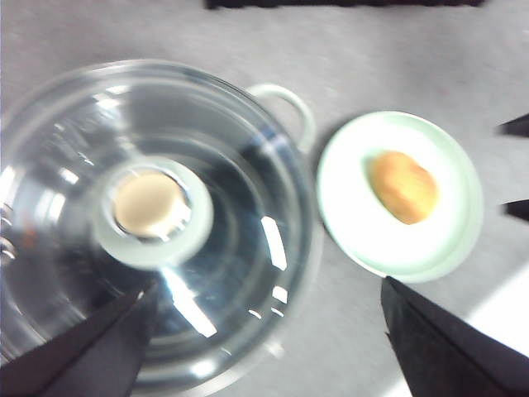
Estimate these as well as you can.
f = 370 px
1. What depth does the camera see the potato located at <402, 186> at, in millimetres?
about 425 mm
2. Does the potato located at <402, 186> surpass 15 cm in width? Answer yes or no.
no
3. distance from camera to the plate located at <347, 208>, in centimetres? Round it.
about 45 cm
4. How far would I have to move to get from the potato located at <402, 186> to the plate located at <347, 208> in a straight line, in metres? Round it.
about 0.07 m
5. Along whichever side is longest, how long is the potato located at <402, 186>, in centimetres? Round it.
about 9 cm
